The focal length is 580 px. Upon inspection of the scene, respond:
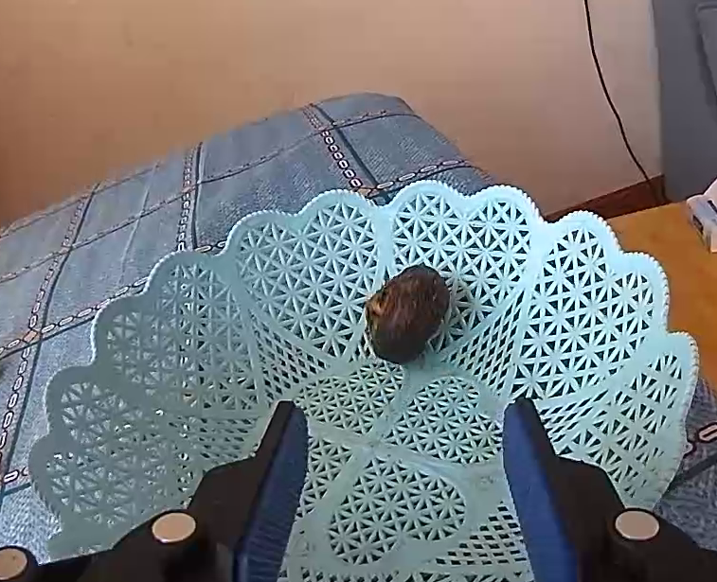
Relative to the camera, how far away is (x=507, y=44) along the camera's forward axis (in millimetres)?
1206

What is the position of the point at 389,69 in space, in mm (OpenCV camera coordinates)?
(63, -476, 1190)

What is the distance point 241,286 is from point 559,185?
132.8 cm

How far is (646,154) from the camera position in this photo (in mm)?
1435

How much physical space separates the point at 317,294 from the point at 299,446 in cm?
15.3

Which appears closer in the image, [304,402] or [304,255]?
[304,402]

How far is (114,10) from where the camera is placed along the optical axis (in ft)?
3.29

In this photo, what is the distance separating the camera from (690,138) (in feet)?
4.19

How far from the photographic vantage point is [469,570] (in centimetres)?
15.5

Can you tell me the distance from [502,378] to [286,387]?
9.2cm

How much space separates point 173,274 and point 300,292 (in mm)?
58

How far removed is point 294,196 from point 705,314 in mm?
708

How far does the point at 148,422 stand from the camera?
0.683 feet

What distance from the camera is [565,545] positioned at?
0.241ft

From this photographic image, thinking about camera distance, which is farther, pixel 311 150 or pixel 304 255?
pixel 311 150

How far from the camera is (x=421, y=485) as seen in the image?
0.622ft

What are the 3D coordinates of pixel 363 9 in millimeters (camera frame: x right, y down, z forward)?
(2, -581, 1111)

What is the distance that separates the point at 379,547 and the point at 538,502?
10.0cm

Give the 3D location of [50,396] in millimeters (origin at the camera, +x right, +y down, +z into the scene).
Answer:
(-109, 37, 183)

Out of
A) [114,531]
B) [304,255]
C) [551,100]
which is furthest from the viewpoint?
[551,100]

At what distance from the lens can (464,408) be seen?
0.21m

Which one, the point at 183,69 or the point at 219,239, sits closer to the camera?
the point at 219,239

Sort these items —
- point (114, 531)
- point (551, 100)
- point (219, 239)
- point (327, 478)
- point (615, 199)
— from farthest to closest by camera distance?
point (615, 199)
point (551, 100)
point (219, 239)
point (327, 478)
point (114, 531)
